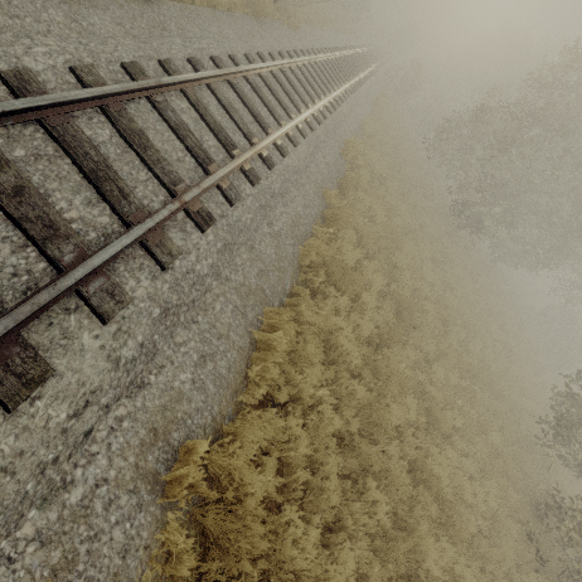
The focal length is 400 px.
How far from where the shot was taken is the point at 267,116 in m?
8.64

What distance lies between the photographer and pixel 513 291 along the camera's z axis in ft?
109

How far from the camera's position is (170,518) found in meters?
3.60

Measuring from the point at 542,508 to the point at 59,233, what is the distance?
13358 millimetres

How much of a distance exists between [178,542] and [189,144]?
15.5ft

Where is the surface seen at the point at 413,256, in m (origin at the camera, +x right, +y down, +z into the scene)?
(4.39, -1.34, 15.01)

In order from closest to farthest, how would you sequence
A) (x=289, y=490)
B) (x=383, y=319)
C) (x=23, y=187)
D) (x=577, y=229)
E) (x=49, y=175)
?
(x=23, y=187)
(x=49, y=175)
(x=289, y=490)
(x=383, y=319)
(x=577, y=229)

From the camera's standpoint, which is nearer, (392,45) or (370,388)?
(370,388)

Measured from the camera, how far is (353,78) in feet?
66.4

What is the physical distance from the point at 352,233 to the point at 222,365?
6553mm

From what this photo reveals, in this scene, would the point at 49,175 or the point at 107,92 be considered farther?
the point at 107,92

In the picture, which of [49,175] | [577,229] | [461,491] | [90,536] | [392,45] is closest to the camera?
[90,536]

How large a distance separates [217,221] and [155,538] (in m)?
3.60

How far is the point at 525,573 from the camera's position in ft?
33.1

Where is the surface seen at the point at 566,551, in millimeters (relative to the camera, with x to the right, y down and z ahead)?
(7488, 7044, 12608)

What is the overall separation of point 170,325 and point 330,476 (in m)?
2.98

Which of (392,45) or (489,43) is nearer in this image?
(489,43)

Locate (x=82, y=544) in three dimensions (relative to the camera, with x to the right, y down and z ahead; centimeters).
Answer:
(-144, 173, 284)

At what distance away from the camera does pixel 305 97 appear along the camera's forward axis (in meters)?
11.5

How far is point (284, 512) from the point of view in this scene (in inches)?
189

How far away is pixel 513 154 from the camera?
18.5 m

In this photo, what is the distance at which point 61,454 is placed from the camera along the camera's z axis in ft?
9.45
